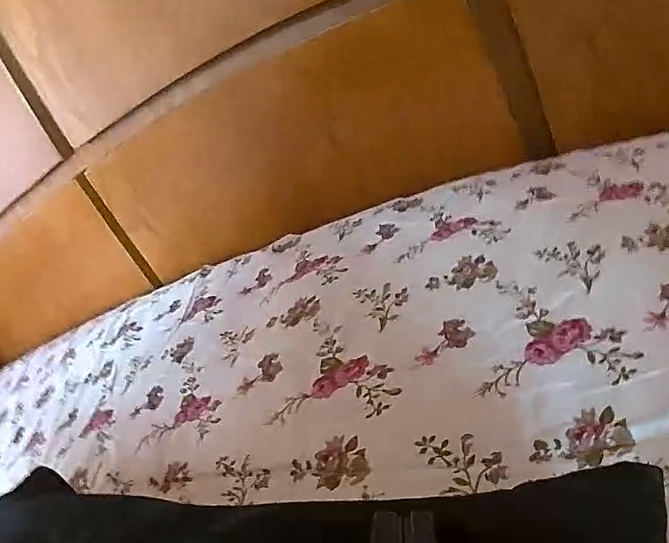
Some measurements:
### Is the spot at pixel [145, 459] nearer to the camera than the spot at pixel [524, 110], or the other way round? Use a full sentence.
Out of the spot at pixel [524, 110] and the spot at pixel [145, 459], closest to the camera is the spot at pixel [145, 459].

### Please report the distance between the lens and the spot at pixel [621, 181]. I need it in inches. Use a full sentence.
Relative to the camera, the spot at pixel [621, 181] sits at a depth of 11.1 inches.

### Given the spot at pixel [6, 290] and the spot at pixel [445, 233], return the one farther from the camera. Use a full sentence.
Comparing how far the spot at pixel [6, 290] and the spot at pixel [445, 233] are from the camera, the farther is the spot at pixel [6, 290].

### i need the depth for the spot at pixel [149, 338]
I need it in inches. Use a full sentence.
The estimated depth of the spot at pixel [149, 338] from the camera is 15.7 inches.

